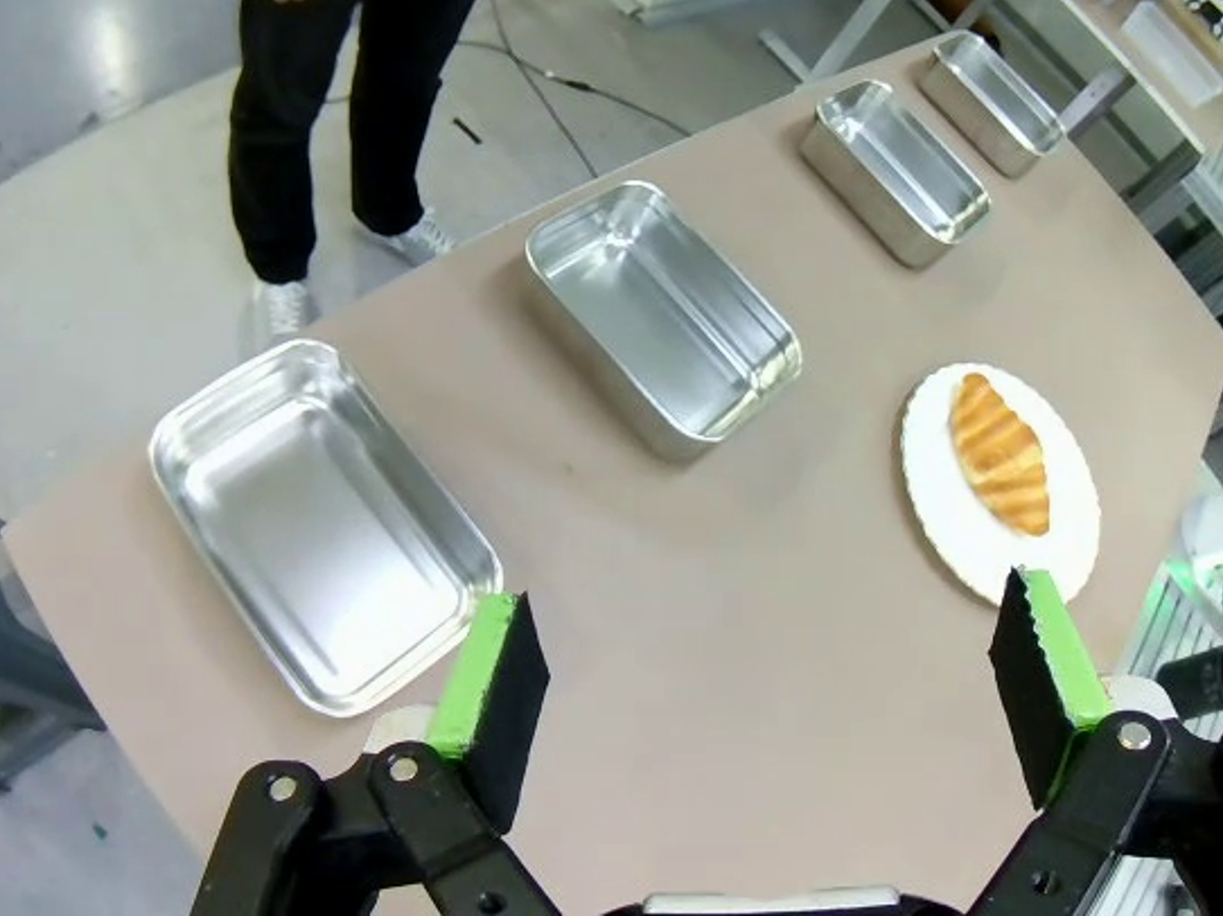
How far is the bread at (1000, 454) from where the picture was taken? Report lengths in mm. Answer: 643 mm.
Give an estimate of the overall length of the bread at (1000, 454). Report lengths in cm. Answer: 14.8 cm.
